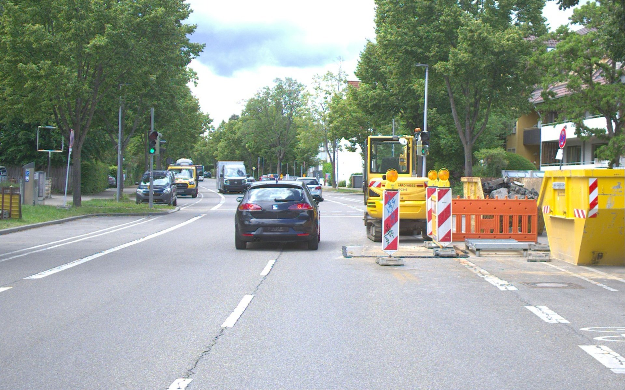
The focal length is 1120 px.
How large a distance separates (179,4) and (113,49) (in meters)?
3.53

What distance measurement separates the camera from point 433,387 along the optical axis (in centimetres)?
816

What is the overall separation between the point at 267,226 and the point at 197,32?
73.8 feet

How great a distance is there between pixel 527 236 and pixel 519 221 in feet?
1.16

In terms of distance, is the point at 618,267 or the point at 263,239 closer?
the point at 618,267

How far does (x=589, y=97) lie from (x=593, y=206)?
2791 cm

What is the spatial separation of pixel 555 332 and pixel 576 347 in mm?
973

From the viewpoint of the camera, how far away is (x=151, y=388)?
8.20 metres

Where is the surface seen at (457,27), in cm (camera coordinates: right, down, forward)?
(634, -701, 4818)

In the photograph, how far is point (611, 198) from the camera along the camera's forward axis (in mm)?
18217

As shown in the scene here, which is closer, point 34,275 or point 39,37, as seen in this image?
point 34,275

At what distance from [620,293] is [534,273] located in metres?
3.14

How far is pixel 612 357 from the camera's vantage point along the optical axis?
9.64 m

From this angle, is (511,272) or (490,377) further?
(511,272)

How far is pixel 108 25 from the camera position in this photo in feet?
131

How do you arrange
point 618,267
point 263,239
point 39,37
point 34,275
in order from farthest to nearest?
point 39,37, point 263,239, point 618,267, point 34,275

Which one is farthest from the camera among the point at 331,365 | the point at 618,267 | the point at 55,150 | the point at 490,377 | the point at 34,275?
the point at 55,150

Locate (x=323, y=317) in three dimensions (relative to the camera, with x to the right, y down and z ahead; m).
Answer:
(0.15, 1.39, 12.39)

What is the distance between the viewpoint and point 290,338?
10708 mm

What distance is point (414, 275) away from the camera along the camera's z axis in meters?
17.5

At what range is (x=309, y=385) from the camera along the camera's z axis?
8.20 meters

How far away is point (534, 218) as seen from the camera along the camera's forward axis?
23.6 m

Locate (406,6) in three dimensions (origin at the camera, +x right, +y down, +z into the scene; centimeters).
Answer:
(423, -807, 4917)
